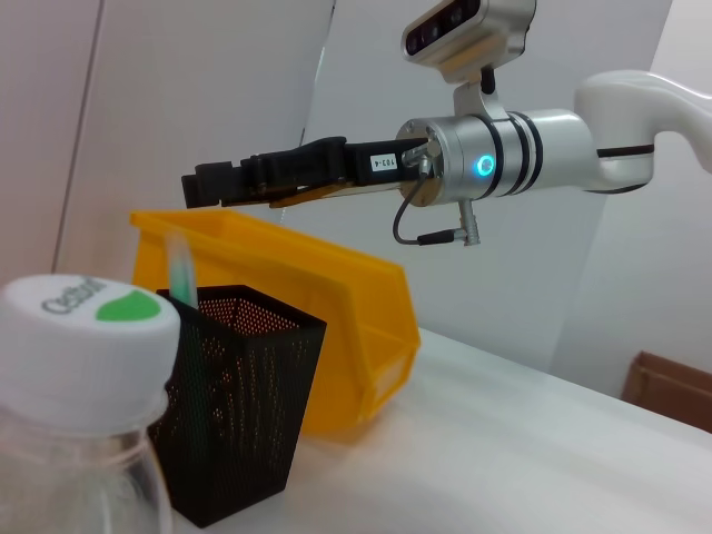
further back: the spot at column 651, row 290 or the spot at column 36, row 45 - The spot at column 651, row 290
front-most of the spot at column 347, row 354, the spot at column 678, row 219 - The spot at column 347, row 354
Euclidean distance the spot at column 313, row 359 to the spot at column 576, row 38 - 621 millimetres
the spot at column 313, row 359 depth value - 394 millimetres
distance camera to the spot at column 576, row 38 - 827 millimetres
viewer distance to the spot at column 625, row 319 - 2619 millimetres
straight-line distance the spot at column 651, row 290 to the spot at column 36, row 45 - 2512 millimetres
